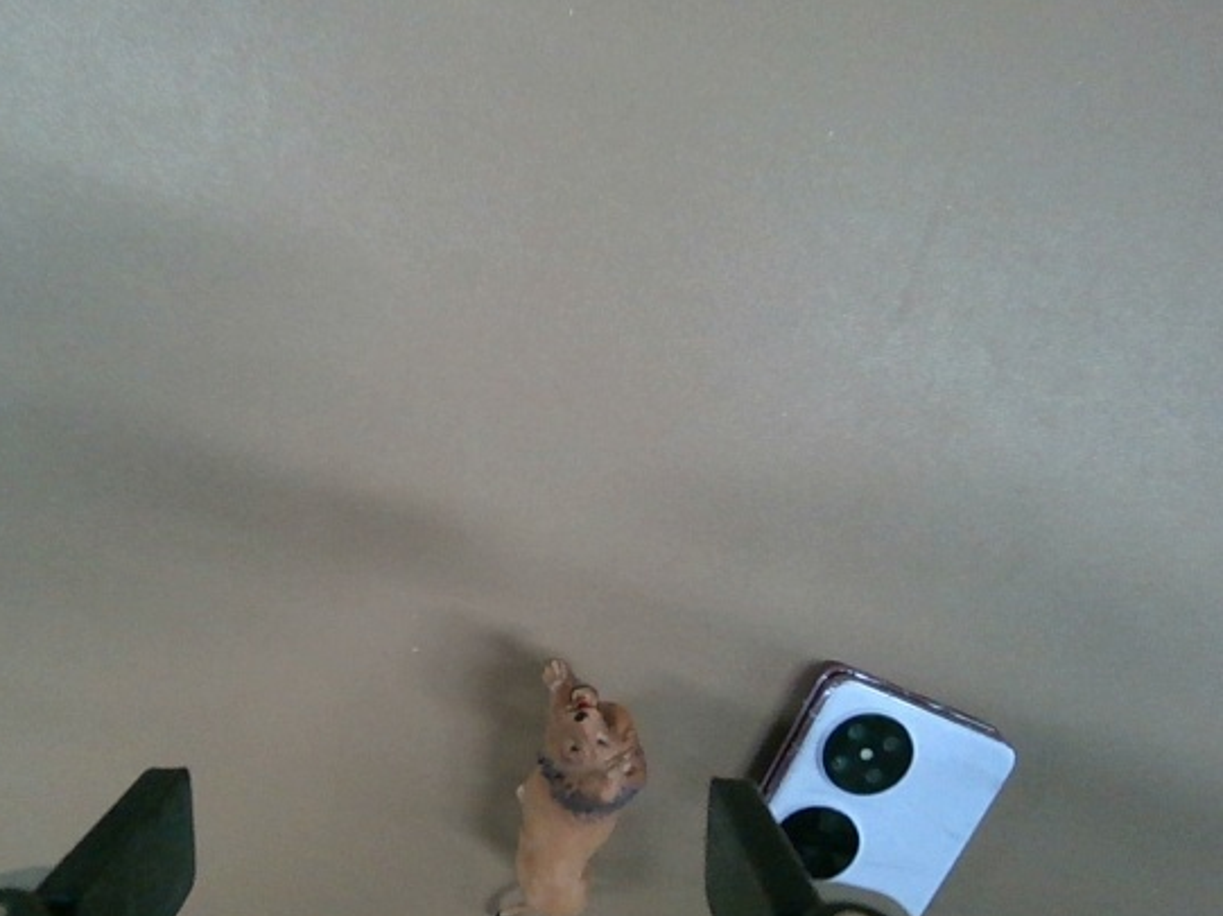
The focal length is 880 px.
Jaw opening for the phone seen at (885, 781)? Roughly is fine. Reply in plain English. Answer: To fit around the phone seen at (885, 781), the fingers should spread 8 cm.
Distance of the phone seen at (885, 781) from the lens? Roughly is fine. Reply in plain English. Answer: The estimated depth of the phone seen at (885, 781) from the camera is 31 cm.
